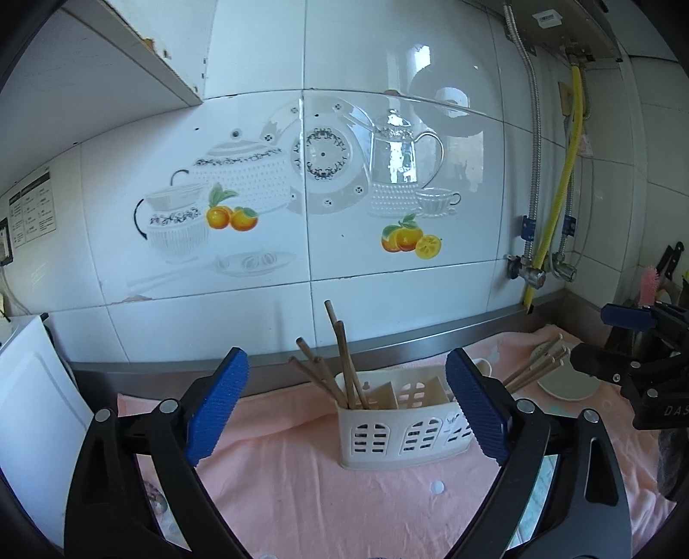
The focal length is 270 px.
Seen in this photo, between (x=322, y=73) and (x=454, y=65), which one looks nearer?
(x=322, y=73)

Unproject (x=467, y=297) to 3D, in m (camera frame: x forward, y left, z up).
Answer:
(0.441, -0.214, -0.035)

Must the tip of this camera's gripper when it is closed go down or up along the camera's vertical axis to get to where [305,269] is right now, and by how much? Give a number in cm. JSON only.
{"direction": "up", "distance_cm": 4.6}

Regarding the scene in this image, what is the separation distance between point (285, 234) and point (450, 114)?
294 mm

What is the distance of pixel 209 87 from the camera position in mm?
225

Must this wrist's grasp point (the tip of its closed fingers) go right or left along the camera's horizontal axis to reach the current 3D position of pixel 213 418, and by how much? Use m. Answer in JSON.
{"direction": "left", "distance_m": 0.049}

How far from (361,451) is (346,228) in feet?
0.942

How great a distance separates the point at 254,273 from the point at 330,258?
102mm

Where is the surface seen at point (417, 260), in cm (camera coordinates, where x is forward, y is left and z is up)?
(38.4, -10.4, 2.6)

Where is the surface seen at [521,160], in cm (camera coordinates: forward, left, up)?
(37.1, -31.6, 21.3)

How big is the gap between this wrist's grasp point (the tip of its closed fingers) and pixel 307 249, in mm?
223

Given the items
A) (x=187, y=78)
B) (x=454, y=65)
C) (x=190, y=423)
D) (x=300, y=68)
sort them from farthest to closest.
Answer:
(x=454, y=65) → (x=300, y=68) → (x=187, y=78) → (x=190, y=423)

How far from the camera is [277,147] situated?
0.280 m

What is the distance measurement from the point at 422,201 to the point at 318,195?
5.72 inches

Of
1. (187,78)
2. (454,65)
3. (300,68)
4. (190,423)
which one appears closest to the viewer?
(190,423)

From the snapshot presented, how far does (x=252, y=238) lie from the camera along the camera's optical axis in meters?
0.311

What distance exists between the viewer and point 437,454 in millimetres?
294

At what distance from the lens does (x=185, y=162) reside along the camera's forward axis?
9.96 inches

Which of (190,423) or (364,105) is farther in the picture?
(364,105)

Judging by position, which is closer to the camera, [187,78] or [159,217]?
[187,78]

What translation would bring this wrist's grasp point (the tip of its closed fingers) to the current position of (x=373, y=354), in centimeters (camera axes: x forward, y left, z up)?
(26.5, -4.0, -8.2)

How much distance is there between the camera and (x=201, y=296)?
0.318 m

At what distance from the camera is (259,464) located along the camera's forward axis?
0.294 m

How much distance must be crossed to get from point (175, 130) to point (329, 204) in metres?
0.223

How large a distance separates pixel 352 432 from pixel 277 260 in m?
0.228

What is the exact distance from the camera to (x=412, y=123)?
0.308m

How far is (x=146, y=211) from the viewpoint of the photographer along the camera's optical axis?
0.844ft
